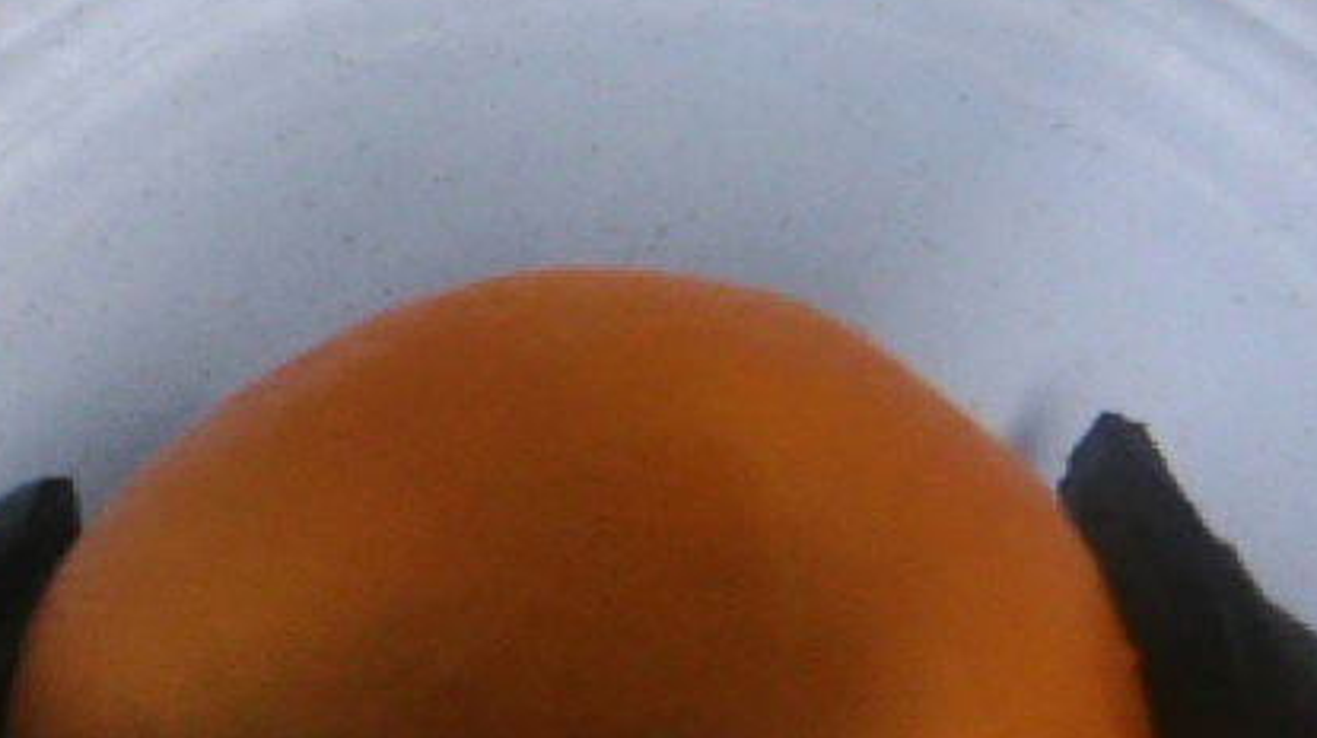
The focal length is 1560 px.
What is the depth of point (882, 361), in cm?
9.4
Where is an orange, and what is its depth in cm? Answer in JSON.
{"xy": [564, 539], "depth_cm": 7.9}
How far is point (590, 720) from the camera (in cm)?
7.5
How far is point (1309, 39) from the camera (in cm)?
14.9
